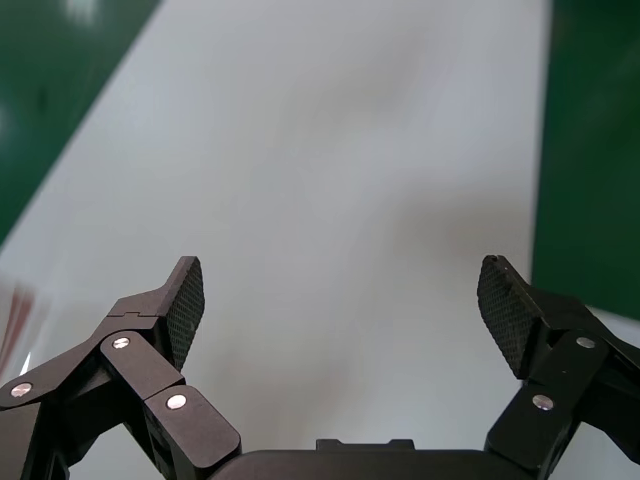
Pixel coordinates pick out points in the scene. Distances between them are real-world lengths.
Query: Based on this photo, what's the distance between pixel (444, 243) and pixel (406, 213)?
Result: 0.059 m
Query: Based on this photo, what's the distance between pixel (487, 21) and pixel (318, 194)?
Result: 0.443 m
Query: Based on this photo, what's the distance between pixel (265, 71) and pixel (276, 247)?
Result: 0.277 m
Query: Depth comparison between pixel (444, 243) and pixel (487, 21): which is farther?
Result: pixel (487, 21)
Query: If I'm looking through this camera, how far away is pixel (276, 247)?
Result: 0.509 m
Query: Could you estimate how far pixel (265, 71) is from the camera?
Result: 0.624 m
